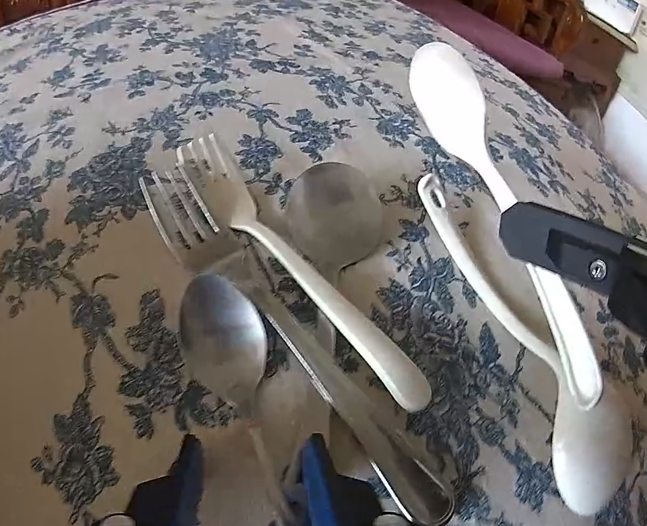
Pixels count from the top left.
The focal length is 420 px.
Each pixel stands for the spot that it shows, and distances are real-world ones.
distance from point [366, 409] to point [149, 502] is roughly 8 cm
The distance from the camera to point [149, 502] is 7 cm.
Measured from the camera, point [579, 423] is 13 cm away.
